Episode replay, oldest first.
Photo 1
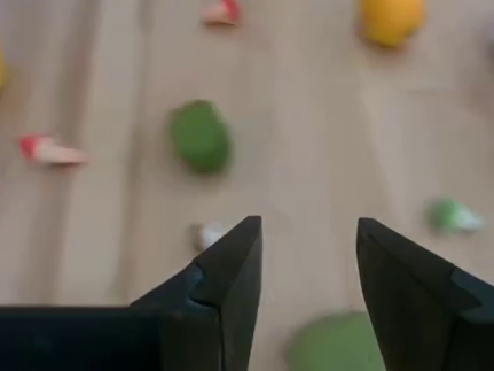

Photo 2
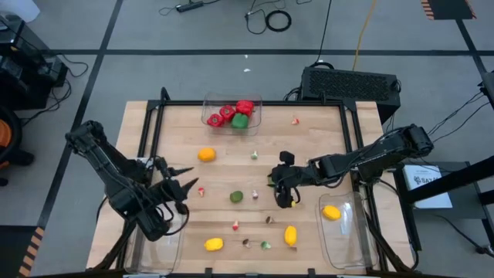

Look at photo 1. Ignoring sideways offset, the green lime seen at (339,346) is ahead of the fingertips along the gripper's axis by 2.3 inches.
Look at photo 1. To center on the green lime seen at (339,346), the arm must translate right.
